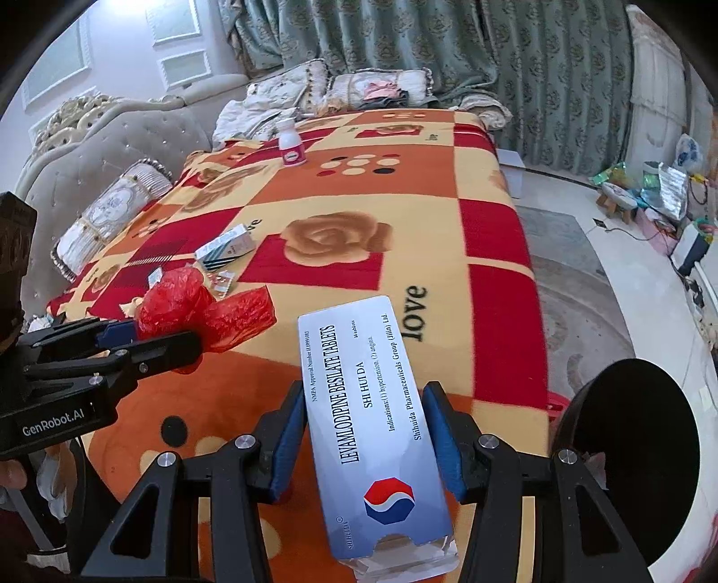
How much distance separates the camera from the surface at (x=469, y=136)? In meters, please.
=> 0.51 meters.
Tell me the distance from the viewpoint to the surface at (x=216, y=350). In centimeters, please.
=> 13 centimeters.
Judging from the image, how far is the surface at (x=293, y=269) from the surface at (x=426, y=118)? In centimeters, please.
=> 74 centimeters.
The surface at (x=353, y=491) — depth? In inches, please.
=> 3 inches.
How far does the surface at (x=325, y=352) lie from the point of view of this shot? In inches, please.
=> 4 inches.
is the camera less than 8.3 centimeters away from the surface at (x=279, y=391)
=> No.
